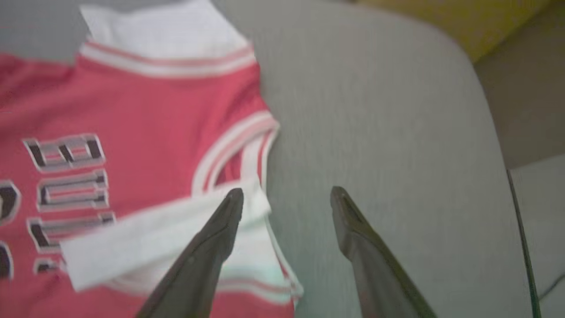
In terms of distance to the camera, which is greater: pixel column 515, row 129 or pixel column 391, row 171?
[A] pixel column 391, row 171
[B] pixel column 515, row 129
B

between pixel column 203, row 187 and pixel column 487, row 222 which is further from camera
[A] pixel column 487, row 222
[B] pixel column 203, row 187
A

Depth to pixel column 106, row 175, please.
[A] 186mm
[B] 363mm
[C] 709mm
A

